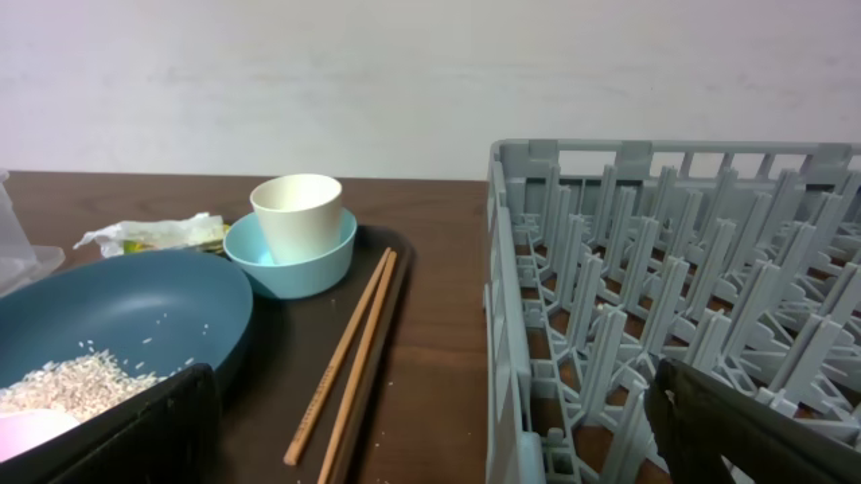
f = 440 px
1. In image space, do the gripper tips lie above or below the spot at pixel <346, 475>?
In the camera image, the gripper tips are above the spot at pixel <346, 475>.
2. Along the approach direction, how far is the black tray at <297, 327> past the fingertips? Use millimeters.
Still 221 mm.
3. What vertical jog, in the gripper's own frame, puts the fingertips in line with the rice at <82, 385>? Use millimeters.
The up/down offset of the rice at <82, 385> from the tool axis, in the end effector's frame, is 146 mm down.
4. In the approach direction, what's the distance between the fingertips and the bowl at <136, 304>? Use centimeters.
About 23.5 cm.
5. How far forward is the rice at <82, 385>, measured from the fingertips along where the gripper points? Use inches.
That'd be 6.2 in.
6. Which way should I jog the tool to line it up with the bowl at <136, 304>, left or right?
left
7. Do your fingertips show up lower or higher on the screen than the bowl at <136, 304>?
The fingertips are lower in the picture.
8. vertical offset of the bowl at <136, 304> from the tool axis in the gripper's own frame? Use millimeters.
For the arm to point straight at the bowl at <136, 304>, its up/down shift in the tool frame is 130 mm down.
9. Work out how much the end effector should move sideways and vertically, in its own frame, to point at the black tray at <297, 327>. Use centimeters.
It's 10.6 cm to the left and 14.1 cm down.
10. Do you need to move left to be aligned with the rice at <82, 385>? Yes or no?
Yes
